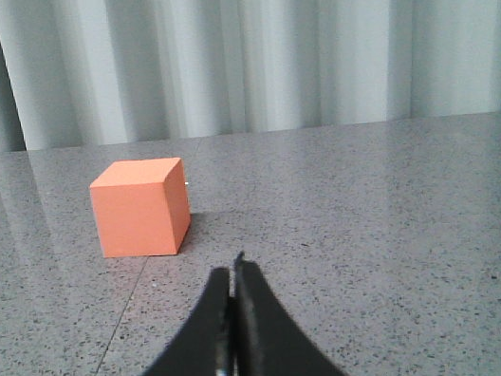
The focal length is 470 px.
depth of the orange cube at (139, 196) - 0.355 m.
